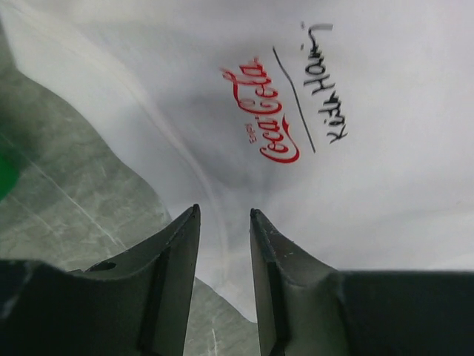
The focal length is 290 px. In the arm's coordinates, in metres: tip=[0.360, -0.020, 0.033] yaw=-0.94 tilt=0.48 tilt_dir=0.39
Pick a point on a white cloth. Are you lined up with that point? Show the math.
White cloth: at (361, 172)
Going straight down, the gripper lands at: (221, 197)
Error right in the picture ≈ 0.080 m
Error up in the picture ≈ 0.015 m
Picture right, in the arm's axes = (cos(yaw), sin(yaw)) = (cos(-0.94), sin(-0.94)) = (0.590, -0.808)
Picture up, in the arm's axes = (-sin(yaw), cos(yaw)) = (0.808, 0.590)
Move = error right · picture right + error up · picture up = 0.080 · (0.590, -0.808) + 0.015 · (0.808, 0.590) = (0.059, -0.056) m
New position = tip + move = (0.360, -0.020) + (0.059, -0.056) = (0.419, -0.076) m
Length of the move = √(0.059² + (-0.056)²) = 0.081 m
Lined up (within 0.02 m)? 0.081 ≥ 0.02, so no
